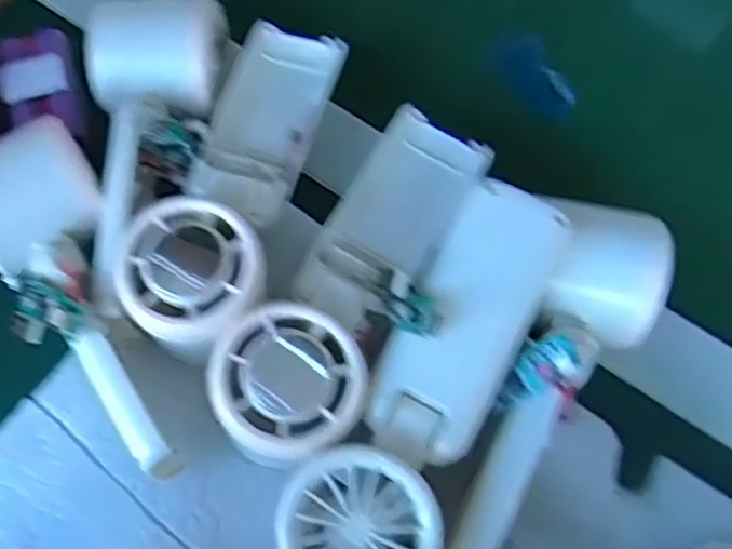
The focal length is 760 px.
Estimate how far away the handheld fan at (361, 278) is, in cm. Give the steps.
Endpoints: (431, 123), (246, 456)
Physical size ≈ 15.2 cm
Size in the image = √((431 - 246)² + (456 - 123)²) = 381 px
Depth = focal length × physical size / size in the image = 760 × 15.2 / 381 = 30.3 cm
